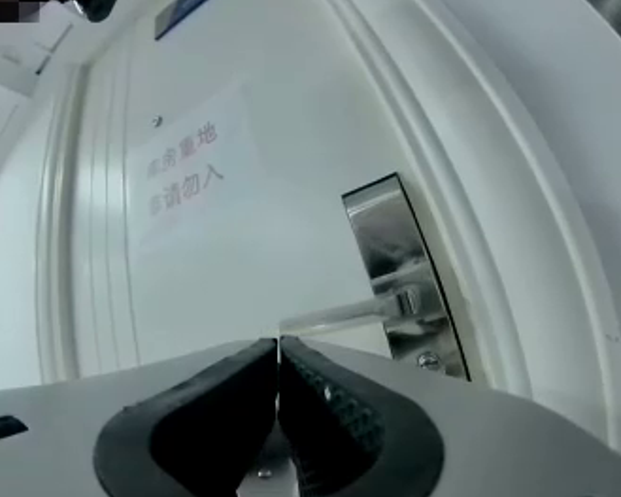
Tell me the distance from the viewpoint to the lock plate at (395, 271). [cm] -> Around 29.5 cm
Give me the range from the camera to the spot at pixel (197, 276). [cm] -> Around 40.2 cm
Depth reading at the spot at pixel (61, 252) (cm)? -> Around 56.6 cm
